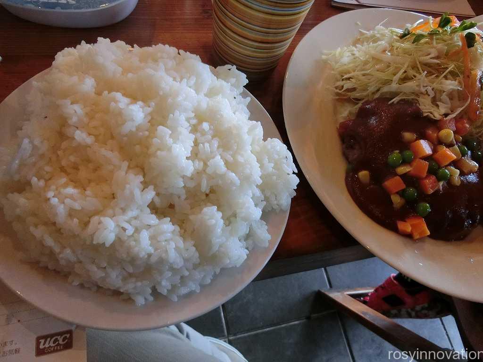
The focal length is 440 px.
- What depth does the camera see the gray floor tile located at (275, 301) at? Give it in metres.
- approximately 1.155 m
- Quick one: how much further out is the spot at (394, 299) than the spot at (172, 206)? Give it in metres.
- approximately 0.438 m
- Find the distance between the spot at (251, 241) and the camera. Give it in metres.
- approximately 0.579 m
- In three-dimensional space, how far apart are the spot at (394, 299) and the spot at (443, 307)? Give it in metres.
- approximately 0.111 m
